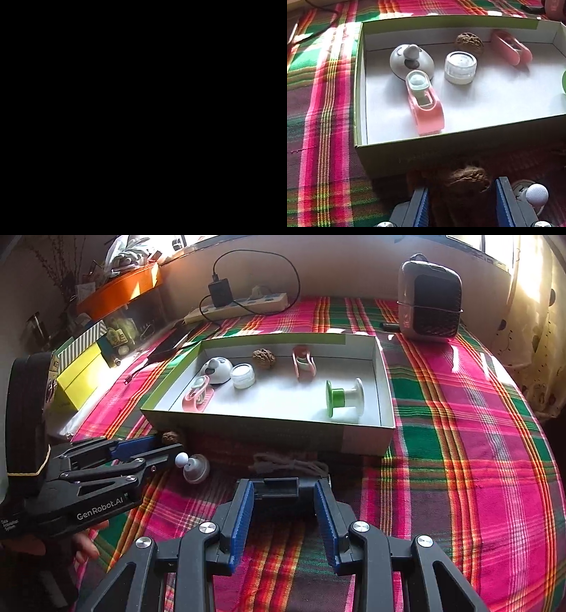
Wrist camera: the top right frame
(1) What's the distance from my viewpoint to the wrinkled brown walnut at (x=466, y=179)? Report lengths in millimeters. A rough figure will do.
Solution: It's roughly 108 mm from the lens.
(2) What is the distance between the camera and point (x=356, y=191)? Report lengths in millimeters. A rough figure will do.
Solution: Its depth is about 130 mm.
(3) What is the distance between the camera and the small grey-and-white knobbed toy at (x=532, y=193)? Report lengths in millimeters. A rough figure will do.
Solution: That's 98 mm.
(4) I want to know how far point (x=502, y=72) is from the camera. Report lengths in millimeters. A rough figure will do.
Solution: 209 mm.
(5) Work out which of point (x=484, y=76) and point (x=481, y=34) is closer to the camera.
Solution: Going with point (x=484, y=76).
